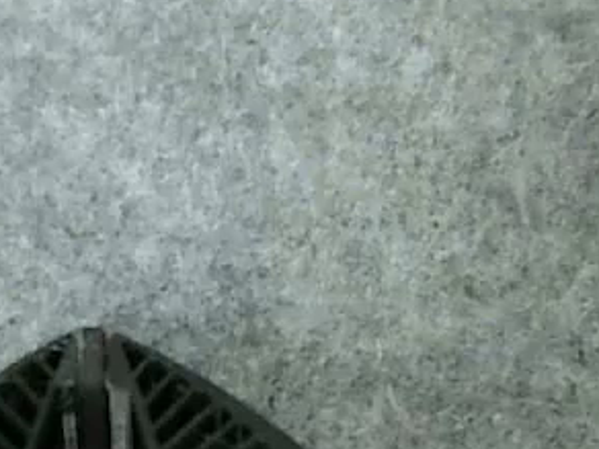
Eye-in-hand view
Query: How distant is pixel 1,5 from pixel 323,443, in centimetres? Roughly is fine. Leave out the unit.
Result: 8
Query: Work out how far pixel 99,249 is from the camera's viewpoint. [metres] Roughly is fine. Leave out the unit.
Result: 0.13
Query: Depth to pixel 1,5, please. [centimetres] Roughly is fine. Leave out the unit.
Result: 12
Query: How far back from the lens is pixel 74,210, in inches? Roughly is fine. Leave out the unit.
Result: 5
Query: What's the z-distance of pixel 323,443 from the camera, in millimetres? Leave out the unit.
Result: 133
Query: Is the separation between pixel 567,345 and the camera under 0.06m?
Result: No.
